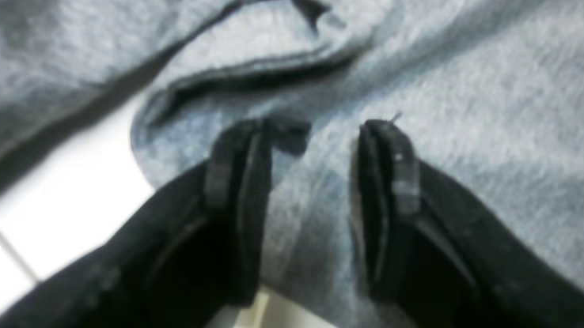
Seen from the camera, which is farther off, the spot at column 485, row 81 or the spot at column 219, row 200? the spot at column 485, row 81
What distance is the spot at column 468, row 51 from the camera at? No need to be exact. roughly 125 mm
Does the spot at column 486, row 32 lie beyond 97 mm of the camera? Reply YES or NO. YES
Estimate the camera's range to the spot at column 63, row 55. No need to be exact. roughly 103 mm
What depth does the camera see the spot at column 476, row 63 at? No need to be exact. roughly 125 mm
Estimate, in the real 3D scene, the distance from the spot at column 486, row 32 to the spot at column 219, row 200. No need to be exact. roughly 96 mm
Guess how far the spot at column 60, row 304 is from the lens. No need to be exact. roughly 58 mm
